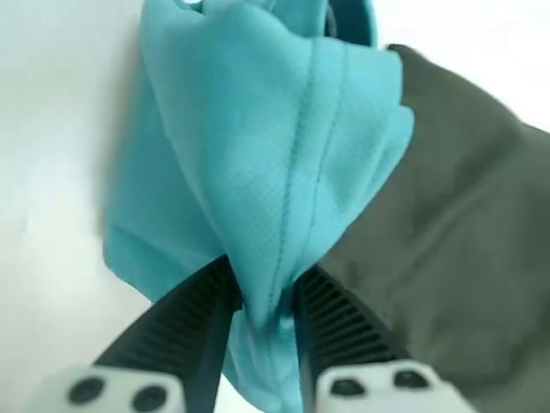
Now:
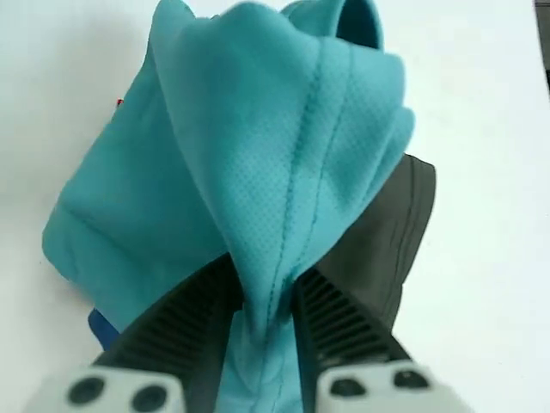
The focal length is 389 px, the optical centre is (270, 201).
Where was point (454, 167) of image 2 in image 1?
out of view
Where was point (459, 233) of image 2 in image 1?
out of view
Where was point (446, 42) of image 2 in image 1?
out of view
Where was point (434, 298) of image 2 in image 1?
out of view
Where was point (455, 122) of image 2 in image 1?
out of view
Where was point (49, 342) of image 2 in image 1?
hidden
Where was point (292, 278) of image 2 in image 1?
moved
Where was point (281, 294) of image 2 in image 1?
moved
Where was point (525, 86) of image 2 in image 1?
out of view
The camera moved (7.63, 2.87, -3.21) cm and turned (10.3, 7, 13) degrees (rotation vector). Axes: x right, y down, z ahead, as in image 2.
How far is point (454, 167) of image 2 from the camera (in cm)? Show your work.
In image 1: out of view, so can't triangulate
Depth ≈ 31.2 cm
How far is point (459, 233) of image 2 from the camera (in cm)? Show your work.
In image 1: out of view, so can't triangulate
Depth ≈ 31.3 cm
